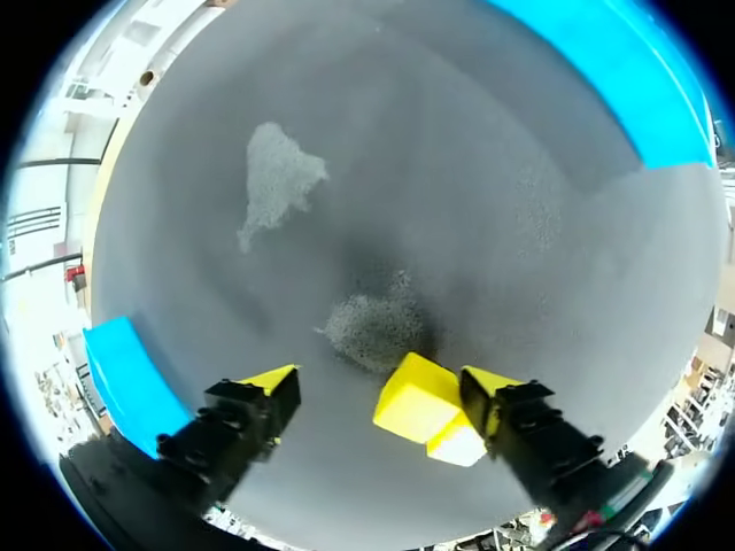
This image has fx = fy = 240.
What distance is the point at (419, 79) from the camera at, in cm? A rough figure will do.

It's roughly 9 cm from the lens.

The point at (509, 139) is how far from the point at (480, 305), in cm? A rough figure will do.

9 cm or so.

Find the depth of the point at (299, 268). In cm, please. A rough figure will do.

12 cm.

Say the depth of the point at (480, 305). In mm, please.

113 mm or so.

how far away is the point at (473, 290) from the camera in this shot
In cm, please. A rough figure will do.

About 11 cm.

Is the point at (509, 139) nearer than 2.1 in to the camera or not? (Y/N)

N

